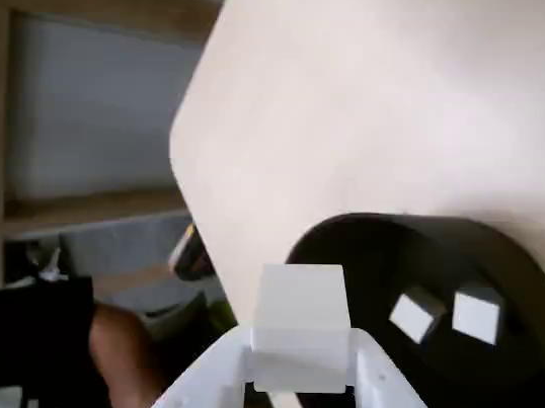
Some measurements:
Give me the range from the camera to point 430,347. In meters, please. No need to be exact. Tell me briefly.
Point 430,347 sits 0.23 m from the camera.

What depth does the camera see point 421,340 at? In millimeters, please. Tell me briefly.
In camera coordinates, point 421,340 has a depth of 229 mm.

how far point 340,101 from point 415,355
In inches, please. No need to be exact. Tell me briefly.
Going straight from point 340,101 to point 415,355 covers 7 in.

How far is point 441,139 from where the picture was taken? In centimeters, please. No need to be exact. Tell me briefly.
The camera sees point 441,139 at a depth of 22 cm.

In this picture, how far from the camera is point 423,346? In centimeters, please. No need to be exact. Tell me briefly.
Point 423,346 sits 24 cm from the camera.

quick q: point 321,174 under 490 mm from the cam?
yes

